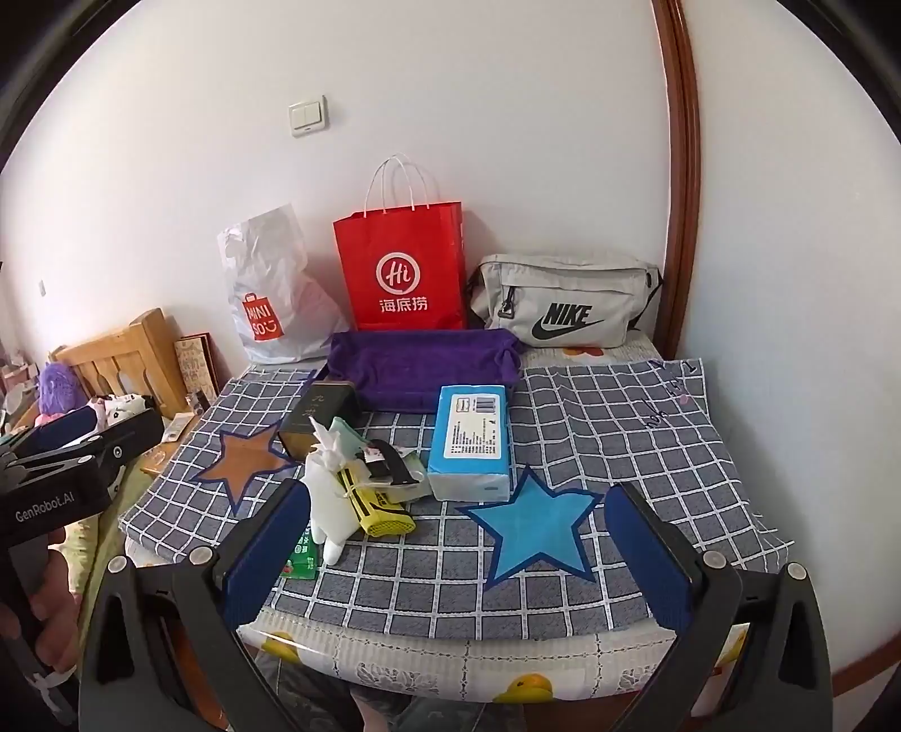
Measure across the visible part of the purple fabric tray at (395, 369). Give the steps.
Real size ≈ 33.6 cm
Opposite edges: (330, 373), (519, 370)
Size in pixels = √((519 - 330)² + (373 - 370)²) = 189 px
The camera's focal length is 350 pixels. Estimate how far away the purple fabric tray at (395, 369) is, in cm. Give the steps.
Distance from the camera = focal length · real size / size in pixels = 350 · 33.6 / 189 = 62.2 cm
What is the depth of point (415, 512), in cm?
38.5
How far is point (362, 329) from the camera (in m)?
0.712
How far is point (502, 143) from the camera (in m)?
0.579
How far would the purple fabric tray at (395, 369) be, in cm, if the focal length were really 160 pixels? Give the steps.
Distance from the camera = focal length · real size / size in pixels = 160 · 33.6 / 189 = 28.4 cm
